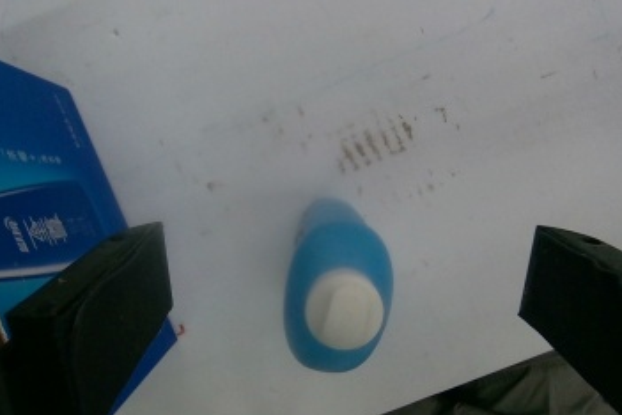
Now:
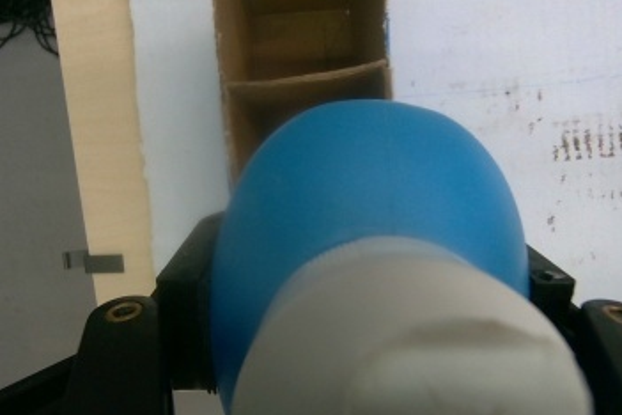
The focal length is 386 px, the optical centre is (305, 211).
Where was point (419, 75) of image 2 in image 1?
[164, 131]
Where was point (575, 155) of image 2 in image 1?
[363, 161]
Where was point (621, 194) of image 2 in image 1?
[429, 187]
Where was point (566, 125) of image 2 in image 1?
[341, 132]
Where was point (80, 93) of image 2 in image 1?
out of view
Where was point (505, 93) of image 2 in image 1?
[263, 120]
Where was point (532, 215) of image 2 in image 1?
hidden
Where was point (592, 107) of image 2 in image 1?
[362, 105]
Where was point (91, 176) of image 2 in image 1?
out of view
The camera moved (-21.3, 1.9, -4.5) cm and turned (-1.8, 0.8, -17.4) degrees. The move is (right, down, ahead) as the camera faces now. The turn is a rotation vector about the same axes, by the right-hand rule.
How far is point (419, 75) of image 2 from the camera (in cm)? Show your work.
Match in image 1: (164, 131)
Lens distortion: small
Corrected for the turn = (164, 131) rotated by (1.8, -0.8, 17.4) degrees = (189, 78)
Disparity in x = 189 - 419 = -230 px
Pixels from centre = 189 - 305 = -116 px
Depth = (focal length * move right - pixels from centre * move ahead) / disparity = (386 * (-21.3) - (-116) * (-4.5)) / (-230) = (-8221.8 - 522) / (-230) = -8743.8 / (-230) = 38.0 cm
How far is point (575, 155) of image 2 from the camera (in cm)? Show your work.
Match in image 1: (363, 161)
Lens distortion: small
Corrected for the turn = (363, 161) rotated by (1.8, -0.8, 17.4) degrees = (372, 168)
Disparity in x = 372 - 575 = -203 px
Pixels from centre = 372 - 305 = 67 px
Depth = (focal length * move right - pixels from centre * move ahead) / disparity = (386 * (-21.3) - 67 * (-4.5)) / (-203) = (-8221.8 - (-301.5)) / (-203) = -7920.3 / (-203) = 39.0 cm
